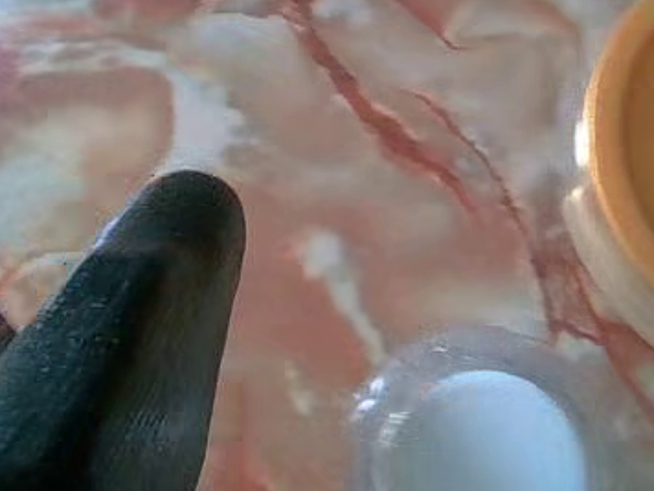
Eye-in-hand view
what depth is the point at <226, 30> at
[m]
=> That's 0.29 m.
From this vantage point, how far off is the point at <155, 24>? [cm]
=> About 30 cm from the camera.
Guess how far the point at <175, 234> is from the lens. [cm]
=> Roughly 8 cm from the viewpoint.
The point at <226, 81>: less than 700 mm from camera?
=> Yes
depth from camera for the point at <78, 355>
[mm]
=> Roughly 66 mm.
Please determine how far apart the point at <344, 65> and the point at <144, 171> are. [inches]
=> 3 in
